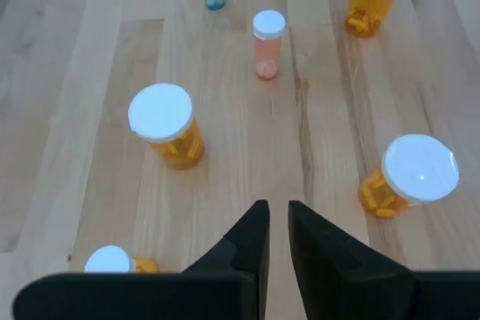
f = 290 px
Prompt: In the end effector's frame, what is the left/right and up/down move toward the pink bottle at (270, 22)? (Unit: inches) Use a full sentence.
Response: To line the gripper up with the pink bottle at (270, 22) in its own frame, it should move 0.1 inches right and 3.3 inches up.

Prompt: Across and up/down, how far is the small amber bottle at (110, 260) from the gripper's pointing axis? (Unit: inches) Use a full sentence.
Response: Aligning the claw with the small amber bottle at (110, 260) in the tool frame takes 3.6 inches left and 2.1 inches down.

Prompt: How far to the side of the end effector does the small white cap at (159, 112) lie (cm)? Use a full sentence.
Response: The horizontal offset in the image from the tool tip to the small white cap at (159, 112) is 7.4 centimetres left.

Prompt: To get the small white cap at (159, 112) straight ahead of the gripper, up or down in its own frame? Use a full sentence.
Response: To aim directly at the small white cap at (159, 112), the end effector must shift, in its own frame, up.

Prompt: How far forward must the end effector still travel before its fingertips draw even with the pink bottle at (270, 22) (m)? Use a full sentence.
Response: The pink bottle at (270, 22) lies ahead of the gripper tips, along the gripper axis, by 0.163 metres.

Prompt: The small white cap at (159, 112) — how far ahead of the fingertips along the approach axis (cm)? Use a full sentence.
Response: The axial distance from the jaws to the small white cap at (159, 112) is 10.1 centimetres.

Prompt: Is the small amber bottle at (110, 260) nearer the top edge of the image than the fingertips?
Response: No.

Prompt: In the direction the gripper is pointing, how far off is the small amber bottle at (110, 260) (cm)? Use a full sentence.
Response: In the pointing direction, the distance still to close between the jaws and the small amber bottle at (110, 260) is 4.0 centimetres.

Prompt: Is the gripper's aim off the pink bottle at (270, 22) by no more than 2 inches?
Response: no

